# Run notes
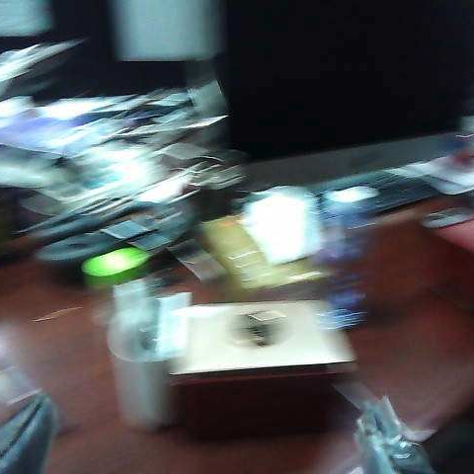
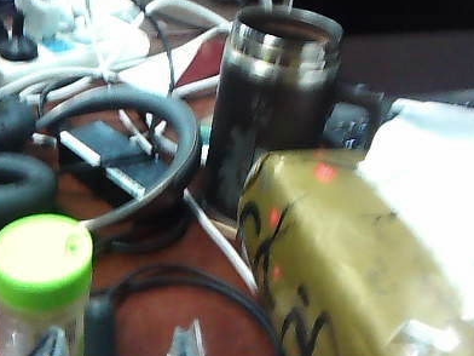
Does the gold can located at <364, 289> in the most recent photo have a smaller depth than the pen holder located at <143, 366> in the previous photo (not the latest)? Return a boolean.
True
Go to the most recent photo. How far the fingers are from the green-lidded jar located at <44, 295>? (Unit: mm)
About 181 millimeters.
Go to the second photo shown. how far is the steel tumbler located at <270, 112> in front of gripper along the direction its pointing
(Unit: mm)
About 266 millimeters.
